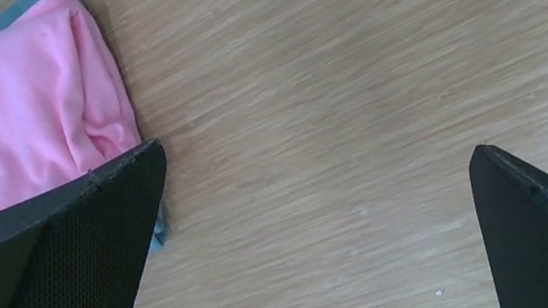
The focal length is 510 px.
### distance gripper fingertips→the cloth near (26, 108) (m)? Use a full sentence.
The gap between the jaw tips and the cloth near (26, 108) is about 0.300 m.

